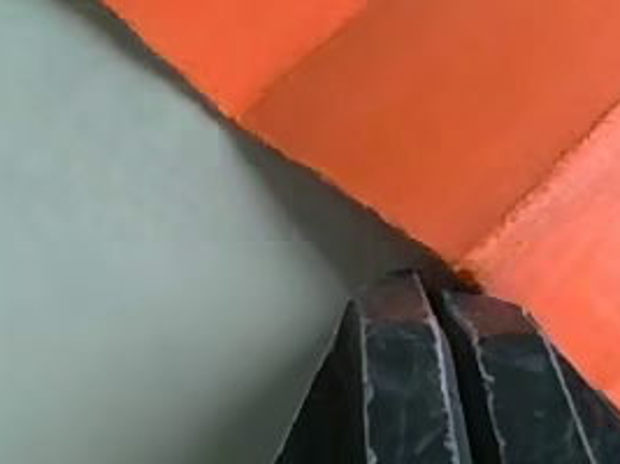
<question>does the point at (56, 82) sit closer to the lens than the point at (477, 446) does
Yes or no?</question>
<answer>No</answer>
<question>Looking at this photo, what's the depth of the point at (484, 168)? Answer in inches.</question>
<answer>4.2 inches or so.</answer>
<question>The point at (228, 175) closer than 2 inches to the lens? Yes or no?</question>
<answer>No</answer>
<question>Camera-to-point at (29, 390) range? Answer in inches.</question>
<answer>Estimated at 4.1 inches.</answer>
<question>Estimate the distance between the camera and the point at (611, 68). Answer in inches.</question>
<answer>4.4 inches or so.</answer>
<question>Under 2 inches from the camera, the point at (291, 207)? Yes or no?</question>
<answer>No</answer>
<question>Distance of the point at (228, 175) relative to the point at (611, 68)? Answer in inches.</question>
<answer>Around 2.0 inches.</answer>
